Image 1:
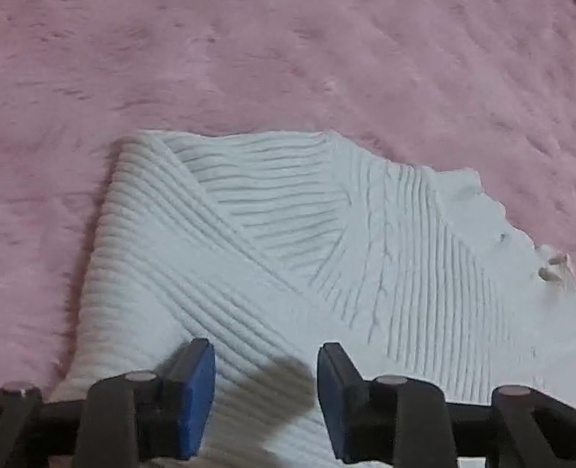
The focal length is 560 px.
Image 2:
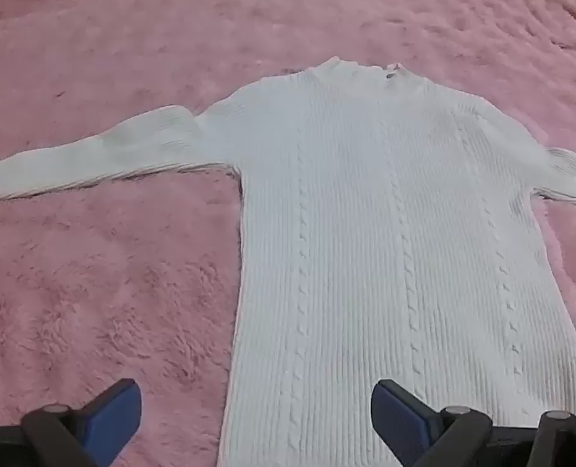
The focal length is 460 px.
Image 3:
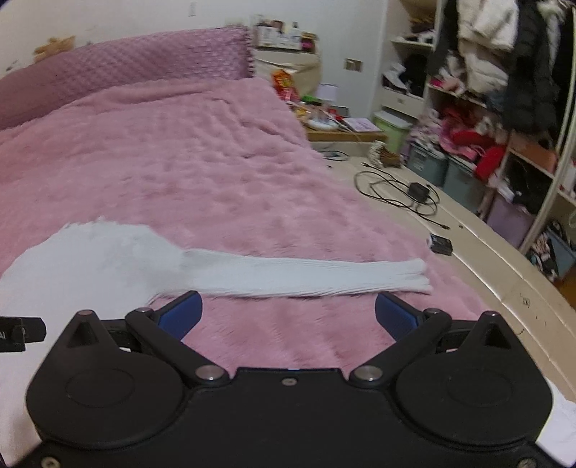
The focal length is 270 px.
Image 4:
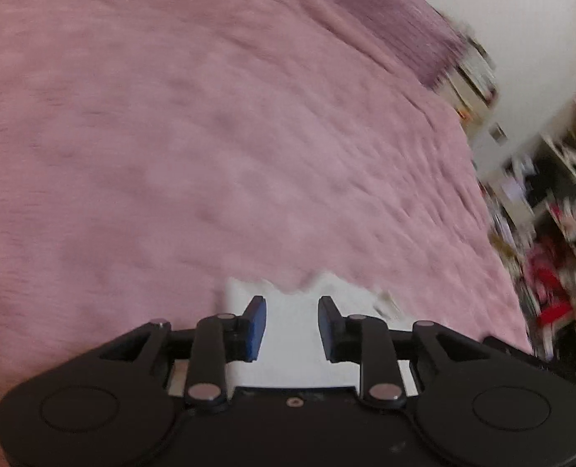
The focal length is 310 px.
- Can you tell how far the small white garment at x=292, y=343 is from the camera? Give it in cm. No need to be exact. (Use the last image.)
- It's 23 centimetres away.
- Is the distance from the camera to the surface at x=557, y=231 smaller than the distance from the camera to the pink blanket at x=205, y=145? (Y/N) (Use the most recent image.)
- N
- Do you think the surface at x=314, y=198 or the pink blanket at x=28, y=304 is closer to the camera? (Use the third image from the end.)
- The pink blanket at x=28, y=304 is closest.
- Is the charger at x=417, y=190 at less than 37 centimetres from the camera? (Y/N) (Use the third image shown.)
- N
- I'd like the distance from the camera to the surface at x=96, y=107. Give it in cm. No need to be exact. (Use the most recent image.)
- Roughly 24 centimetres from the viewpoint.
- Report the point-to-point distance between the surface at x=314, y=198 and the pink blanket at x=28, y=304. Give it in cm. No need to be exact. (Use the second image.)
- The distance is about 27 centimetres.
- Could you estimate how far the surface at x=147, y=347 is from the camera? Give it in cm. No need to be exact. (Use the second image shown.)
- That's 32 centimetres.
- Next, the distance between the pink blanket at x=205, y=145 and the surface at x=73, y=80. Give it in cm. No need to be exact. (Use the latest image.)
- My estimate is 17 centimetres.
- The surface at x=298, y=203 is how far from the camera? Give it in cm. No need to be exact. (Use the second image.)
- About 42 centimetres from the camera.
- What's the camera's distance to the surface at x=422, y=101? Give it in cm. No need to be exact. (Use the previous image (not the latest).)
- It's roughly 176 centimetres from the lens.
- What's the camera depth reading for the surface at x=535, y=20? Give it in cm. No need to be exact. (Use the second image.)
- Looks like 87 centimetres.
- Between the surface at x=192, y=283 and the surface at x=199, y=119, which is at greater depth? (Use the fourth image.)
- Probably the surface at x=199, y=119.
